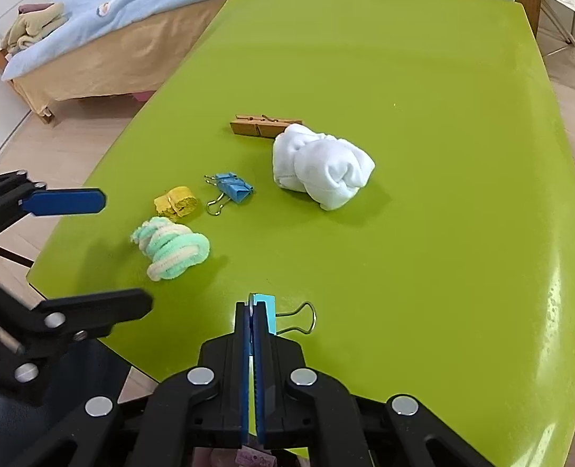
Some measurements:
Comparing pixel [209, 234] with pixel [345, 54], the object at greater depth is pixel [345, 54].
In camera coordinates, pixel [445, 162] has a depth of 20.4 cm.
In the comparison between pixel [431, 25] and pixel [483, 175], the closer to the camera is pixel [483, 175].
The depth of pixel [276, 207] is 21.3 cm.
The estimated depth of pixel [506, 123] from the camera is 21.1 cm.
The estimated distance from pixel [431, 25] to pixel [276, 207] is 30.3 cm.
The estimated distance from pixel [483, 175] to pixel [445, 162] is 3.0 cm.
